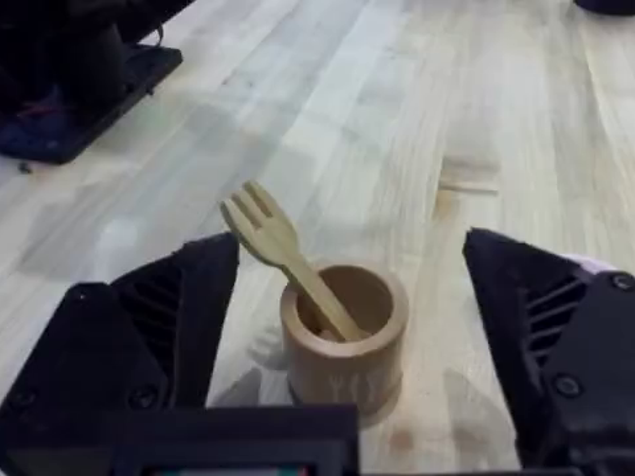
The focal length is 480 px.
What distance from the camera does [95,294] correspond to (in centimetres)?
15.8

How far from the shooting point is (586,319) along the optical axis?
0.137 metres

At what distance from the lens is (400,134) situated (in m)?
0.428

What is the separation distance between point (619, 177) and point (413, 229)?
186mm

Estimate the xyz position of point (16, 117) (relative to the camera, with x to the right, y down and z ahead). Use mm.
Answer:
(-250, -101, 420)

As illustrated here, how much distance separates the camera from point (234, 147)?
1.362 ft

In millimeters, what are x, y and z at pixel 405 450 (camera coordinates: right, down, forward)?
(40, 97, 220)

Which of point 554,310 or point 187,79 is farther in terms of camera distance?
point 187,79

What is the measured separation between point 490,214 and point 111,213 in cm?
27.1

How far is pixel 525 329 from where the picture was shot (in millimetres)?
145

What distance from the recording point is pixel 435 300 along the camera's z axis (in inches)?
11.23

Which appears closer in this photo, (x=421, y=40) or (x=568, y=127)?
(x=568, y=127)

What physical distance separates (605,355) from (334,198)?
25.2 cm

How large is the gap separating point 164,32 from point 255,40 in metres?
0.120

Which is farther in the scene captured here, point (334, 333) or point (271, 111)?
point (271, 111)

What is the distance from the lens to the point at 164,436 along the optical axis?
0.107 meters

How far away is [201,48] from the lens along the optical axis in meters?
0.581

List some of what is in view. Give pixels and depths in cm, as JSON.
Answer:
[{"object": "fork", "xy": [286, 258], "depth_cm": 22.2}, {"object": "brown container", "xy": [344, 339], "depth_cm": 21.7}]
